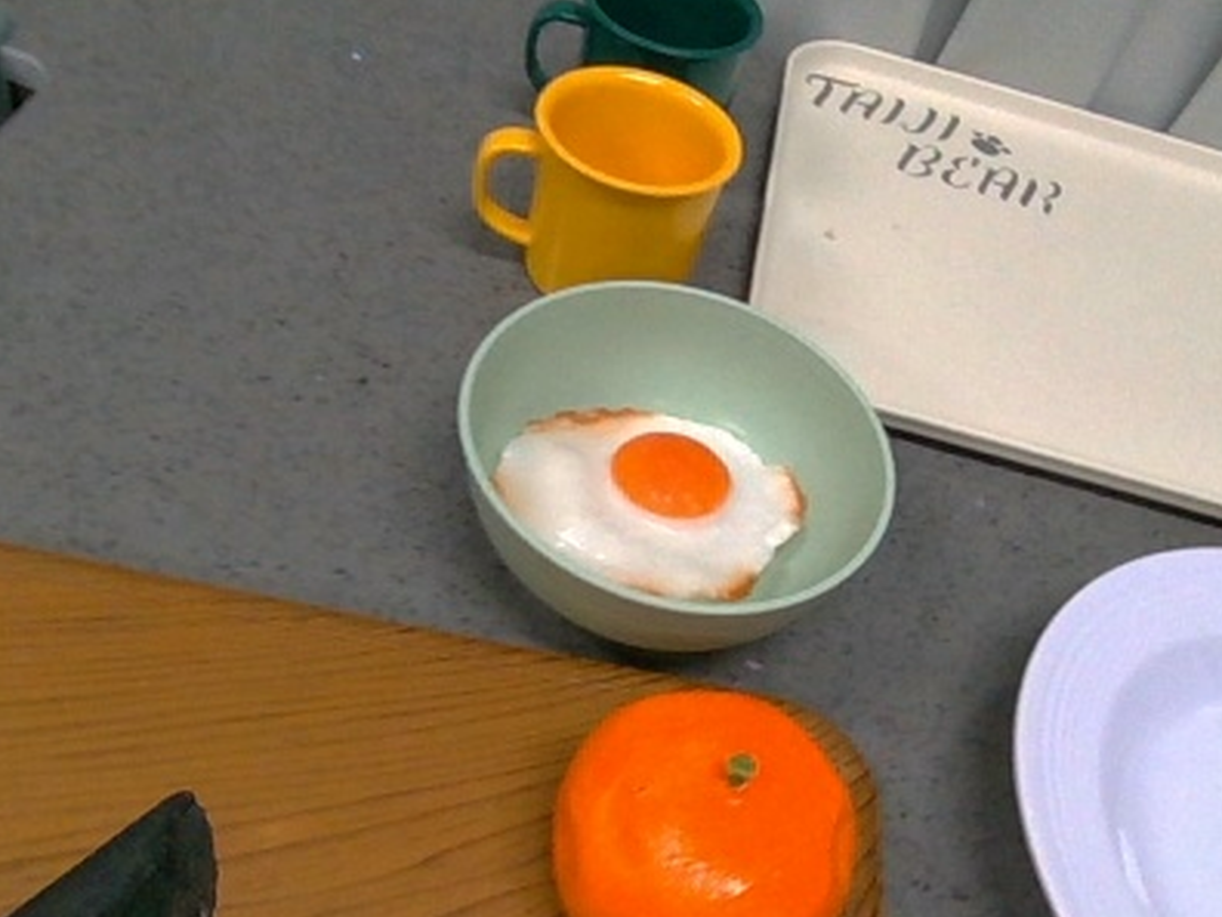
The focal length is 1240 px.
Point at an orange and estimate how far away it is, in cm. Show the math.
Pixel: (702, 841)
Edges: (553, 847), (859, 847)
Span in the image = 859 − 553 = 306 px
True span ≈ 7.3 cm
Distance = focal length × true span ÷ span in the image = 1240 × 7.3 ÷ 306 = 29.6 cm
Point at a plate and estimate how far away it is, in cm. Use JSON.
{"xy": [1220, 788], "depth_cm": 39.3}
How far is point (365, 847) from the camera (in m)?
0.318
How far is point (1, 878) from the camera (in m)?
0.296
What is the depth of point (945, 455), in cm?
47.6
